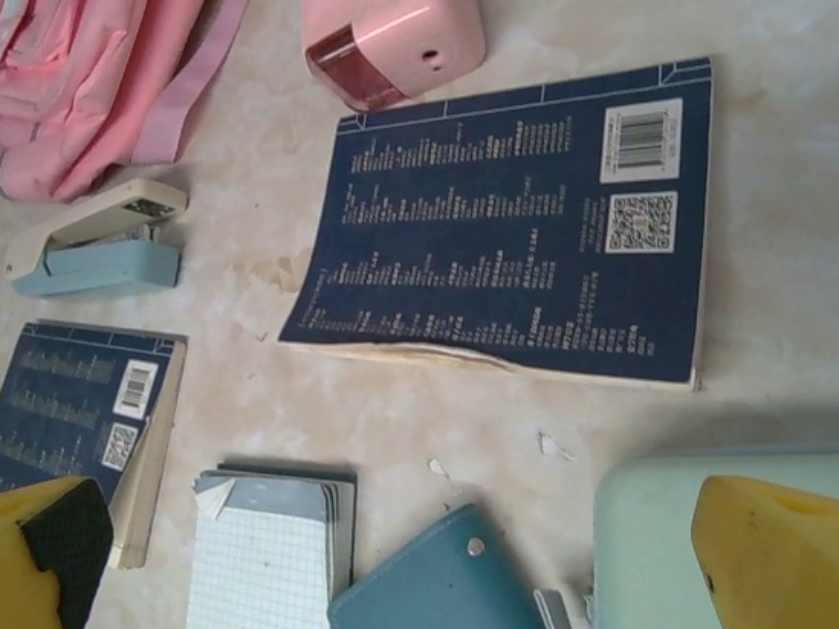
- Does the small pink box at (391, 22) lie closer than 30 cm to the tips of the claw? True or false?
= true
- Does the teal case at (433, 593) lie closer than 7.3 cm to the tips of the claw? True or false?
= false
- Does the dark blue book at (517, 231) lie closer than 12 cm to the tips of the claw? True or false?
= false
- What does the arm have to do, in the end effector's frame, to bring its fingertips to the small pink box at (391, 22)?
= left 0.2 cm, up 6.0 cm and forward 21.9 cm
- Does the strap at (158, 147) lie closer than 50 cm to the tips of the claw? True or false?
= true
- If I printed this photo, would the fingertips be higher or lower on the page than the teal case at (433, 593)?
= higher
